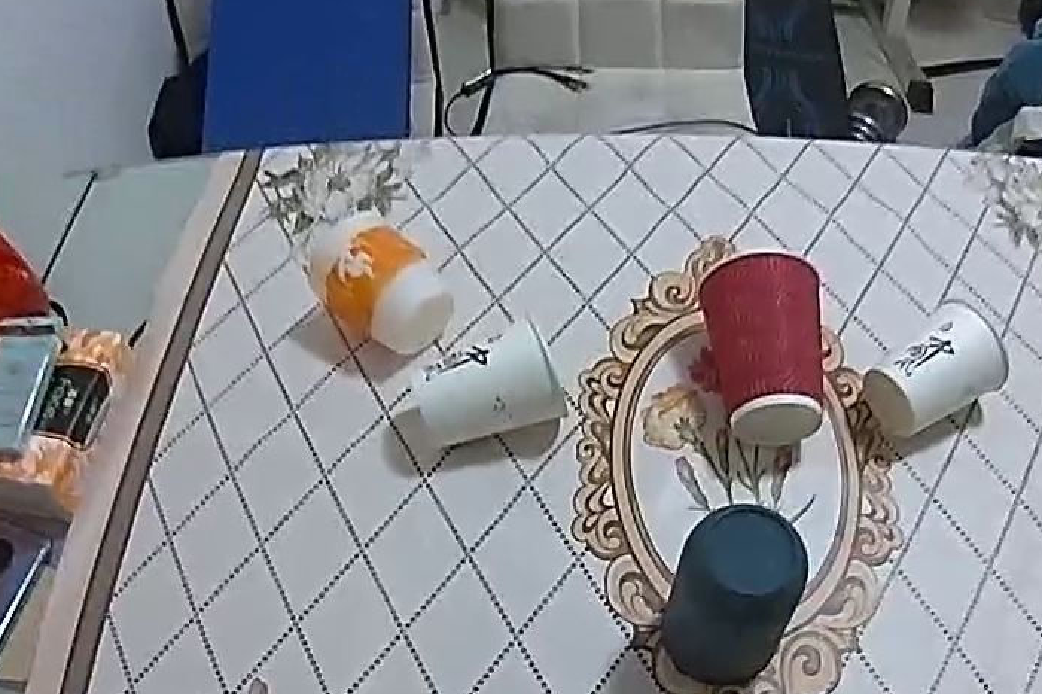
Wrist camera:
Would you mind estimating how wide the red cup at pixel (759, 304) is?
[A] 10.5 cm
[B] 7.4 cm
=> B
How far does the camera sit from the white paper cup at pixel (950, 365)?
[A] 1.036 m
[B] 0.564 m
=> B
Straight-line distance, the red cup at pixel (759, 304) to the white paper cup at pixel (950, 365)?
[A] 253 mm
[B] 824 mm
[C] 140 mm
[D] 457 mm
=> C
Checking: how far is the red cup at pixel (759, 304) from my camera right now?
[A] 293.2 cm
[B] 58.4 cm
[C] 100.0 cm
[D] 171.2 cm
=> B
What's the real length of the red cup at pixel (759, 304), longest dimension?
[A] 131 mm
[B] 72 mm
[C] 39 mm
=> A
